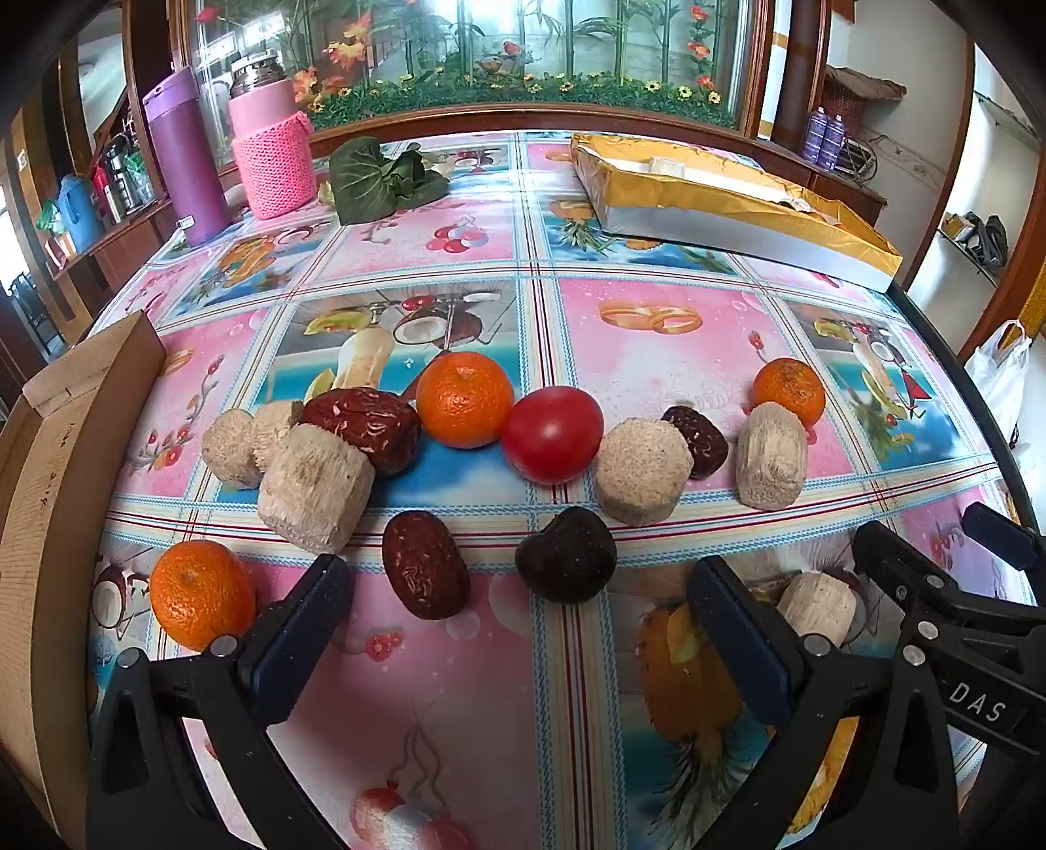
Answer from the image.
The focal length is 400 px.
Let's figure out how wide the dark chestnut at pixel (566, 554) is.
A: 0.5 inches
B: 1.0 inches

B

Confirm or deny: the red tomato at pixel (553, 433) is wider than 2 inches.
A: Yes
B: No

B

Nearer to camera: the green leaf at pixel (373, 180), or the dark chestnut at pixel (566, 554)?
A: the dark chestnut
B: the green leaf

A

